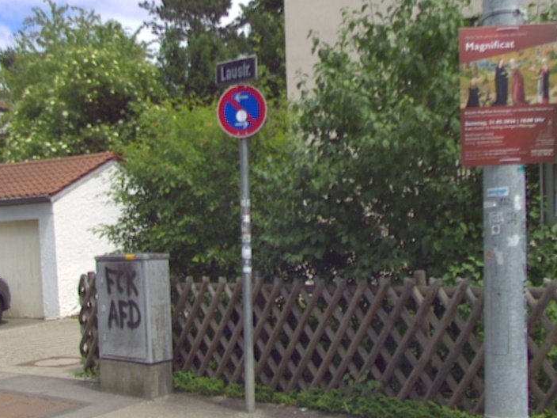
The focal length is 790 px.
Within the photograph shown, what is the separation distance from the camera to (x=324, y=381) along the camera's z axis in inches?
257

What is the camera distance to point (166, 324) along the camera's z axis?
715 cm

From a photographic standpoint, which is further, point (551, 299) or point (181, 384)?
point (181, 384)

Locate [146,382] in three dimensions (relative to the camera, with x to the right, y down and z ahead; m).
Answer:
(-1.20, 1.53, 7.03)

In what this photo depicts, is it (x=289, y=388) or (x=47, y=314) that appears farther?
(x=47, y=314)

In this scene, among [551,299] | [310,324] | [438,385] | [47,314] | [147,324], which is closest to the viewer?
[551,299]

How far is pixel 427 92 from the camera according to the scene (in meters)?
5.98

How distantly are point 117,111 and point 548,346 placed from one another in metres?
19.8

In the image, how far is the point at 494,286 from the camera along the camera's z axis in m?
5.20

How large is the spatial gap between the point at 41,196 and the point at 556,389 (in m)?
12.6

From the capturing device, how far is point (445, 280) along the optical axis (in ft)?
18.7

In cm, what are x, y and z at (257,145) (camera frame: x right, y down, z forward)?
(-22, -61, 804)

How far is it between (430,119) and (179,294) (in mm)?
3036

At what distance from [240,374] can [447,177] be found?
257 cm

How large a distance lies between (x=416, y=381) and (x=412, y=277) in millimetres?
793

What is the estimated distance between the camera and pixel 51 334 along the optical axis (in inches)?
554

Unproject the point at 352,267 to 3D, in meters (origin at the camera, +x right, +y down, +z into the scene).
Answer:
(0.59, 0.47, 6.50)

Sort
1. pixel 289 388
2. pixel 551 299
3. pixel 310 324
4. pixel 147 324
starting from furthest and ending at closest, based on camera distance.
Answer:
1. pixel 310 324
2. pixel 147 324
3. pixel 289 388
4. pixel 551 299

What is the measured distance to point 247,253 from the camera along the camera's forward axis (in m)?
7.80

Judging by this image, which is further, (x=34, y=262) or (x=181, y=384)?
(x=34, y=262)

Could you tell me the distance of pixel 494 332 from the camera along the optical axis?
5.60m

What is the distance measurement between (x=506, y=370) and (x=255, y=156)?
3113 millimetres

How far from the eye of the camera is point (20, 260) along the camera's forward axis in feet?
54.6
